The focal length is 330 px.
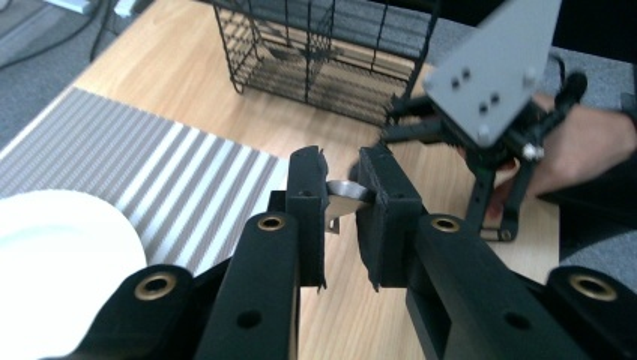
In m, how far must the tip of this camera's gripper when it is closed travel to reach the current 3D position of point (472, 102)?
0.13

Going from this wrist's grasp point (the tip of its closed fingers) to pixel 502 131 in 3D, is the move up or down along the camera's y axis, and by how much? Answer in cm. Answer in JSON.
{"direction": "up", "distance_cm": 3.2}

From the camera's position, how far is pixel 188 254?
31.4 cm

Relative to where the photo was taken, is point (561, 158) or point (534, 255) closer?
point (561, 158)

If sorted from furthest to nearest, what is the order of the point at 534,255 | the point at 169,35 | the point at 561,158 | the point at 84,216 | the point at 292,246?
the point at 169,35 > the point at 534,255 > the point at 84,216 > the point at 561,158 > the point at 292,246

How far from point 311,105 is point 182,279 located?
1.159 ft

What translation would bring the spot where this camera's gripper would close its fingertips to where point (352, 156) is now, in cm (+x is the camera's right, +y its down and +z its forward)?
(2.9, -2.9, 26.2)

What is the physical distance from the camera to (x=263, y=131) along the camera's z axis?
0.39 m

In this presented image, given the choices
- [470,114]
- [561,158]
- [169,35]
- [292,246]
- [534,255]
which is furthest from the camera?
[169,35]

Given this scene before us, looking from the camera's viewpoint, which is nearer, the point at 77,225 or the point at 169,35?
the point at 77,225

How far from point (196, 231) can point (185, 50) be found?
0.27m

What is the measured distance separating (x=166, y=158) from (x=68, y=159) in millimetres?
107

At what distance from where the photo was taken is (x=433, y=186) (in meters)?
0.36

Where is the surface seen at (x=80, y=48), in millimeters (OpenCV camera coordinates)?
(-953, -527, 1292)

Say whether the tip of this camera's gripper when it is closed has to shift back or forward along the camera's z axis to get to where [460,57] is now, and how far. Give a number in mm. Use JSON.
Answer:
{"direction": "forward", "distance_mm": 79}

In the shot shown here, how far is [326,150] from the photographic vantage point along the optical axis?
37.7 centimetres

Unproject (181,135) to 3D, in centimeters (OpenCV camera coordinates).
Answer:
(-16.0, -5.2, 37.9)

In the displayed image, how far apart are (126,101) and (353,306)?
14.12 inches

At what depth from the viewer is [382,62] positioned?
0.44 m

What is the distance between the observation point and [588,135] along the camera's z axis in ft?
0.81

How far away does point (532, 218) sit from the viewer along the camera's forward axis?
0.34m

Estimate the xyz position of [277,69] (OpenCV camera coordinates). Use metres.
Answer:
(-0.055, -0.146, 0.430)

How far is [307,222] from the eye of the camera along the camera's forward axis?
8.3cm

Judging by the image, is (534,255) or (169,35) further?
(169,35)

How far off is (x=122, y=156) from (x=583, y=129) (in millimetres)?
439

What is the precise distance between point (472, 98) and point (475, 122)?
0.050 ft

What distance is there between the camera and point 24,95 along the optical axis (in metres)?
1.18
